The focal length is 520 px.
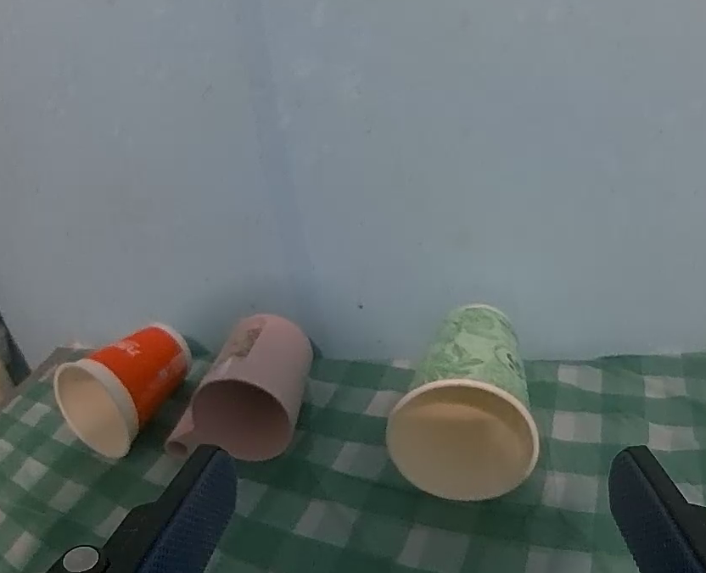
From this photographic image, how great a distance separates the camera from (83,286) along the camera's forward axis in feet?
1.737

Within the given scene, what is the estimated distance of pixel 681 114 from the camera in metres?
0.285

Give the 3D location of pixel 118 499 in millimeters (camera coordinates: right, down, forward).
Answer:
(-177, 151, 337)

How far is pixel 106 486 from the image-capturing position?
0.350m

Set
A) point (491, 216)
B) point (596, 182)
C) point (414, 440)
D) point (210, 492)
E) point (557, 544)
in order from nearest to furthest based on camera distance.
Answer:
point (210, 492)
point (557, 544)
point (414, 440)
point (596, 182)
point (491, 216)

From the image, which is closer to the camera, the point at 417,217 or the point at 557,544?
the point at 557,544

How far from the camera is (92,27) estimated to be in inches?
15.23

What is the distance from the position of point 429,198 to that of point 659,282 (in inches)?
7.22

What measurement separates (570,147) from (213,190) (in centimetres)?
28.0

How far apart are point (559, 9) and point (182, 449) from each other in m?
0.402

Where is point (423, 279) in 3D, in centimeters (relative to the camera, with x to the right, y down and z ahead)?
(5.4, -0.6, 40.3)

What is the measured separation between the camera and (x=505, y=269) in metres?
0.378

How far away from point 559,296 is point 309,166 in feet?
0.697

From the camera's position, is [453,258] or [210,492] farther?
[453,258]

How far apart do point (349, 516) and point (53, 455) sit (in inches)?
11.12

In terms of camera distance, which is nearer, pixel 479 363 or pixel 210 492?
pixel 210 492

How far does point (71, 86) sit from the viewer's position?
42.0 centimetres

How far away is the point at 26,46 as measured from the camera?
0.415m

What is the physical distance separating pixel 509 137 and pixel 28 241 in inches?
20.73

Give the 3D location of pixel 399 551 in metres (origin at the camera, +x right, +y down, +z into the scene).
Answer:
(0.022, 0.147, 0.265)

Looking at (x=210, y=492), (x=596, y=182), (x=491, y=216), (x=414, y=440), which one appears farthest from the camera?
(x=491, y=216)

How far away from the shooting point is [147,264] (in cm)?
48.4

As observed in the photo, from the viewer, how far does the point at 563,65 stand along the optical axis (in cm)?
30.0
